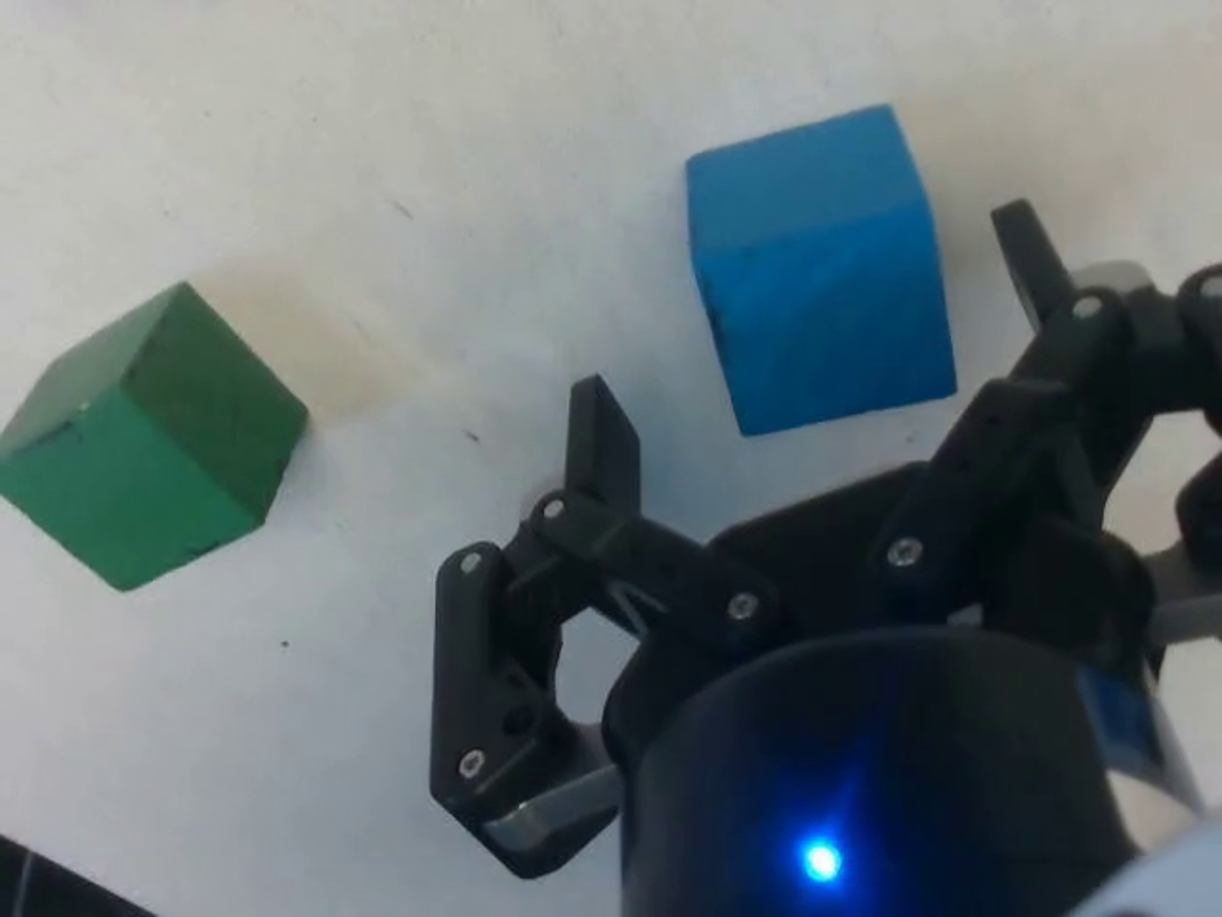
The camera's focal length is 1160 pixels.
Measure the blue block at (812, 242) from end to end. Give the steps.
Real size ≈ 6.7 cm
Opposite edges: (790, 130), (848, 414)
Apparent size = √((848 - 790)² + (414 - 130)²) = 290 px
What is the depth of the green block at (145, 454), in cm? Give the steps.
Real size ≈ 6.8 cm
Opposite edges: (59, 541), (251, 349)
Apparent size = √((251 - 59)² + (541 - 349)²) = 272 px
Depth = focal length × real size / apparent size = 1160 × 6.8 / 272 = 29.0 cm
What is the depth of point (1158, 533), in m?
0.34
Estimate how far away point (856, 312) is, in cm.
24.3
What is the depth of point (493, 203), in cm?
28.7
